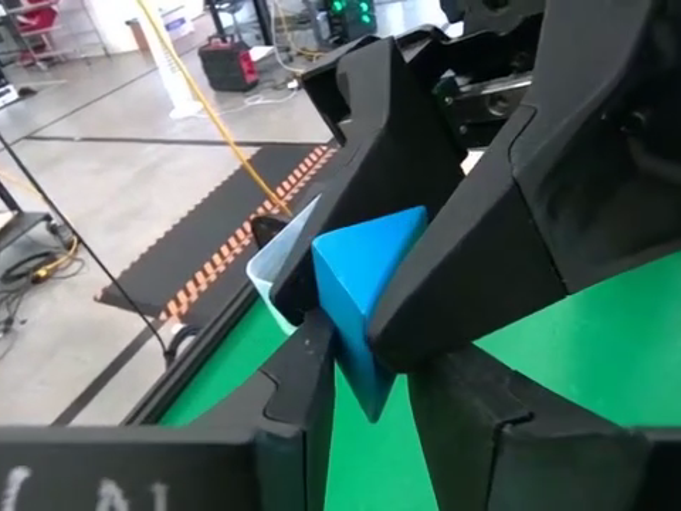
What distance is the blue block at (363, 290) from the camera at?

9 cm

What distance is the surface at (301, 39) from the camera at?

441 cm

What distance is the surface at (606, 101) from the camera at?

7 cm

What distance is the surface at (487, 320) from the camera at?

8 cm

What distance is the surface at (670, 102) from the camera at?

8 cm

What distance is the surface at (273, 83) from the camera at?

415 cm

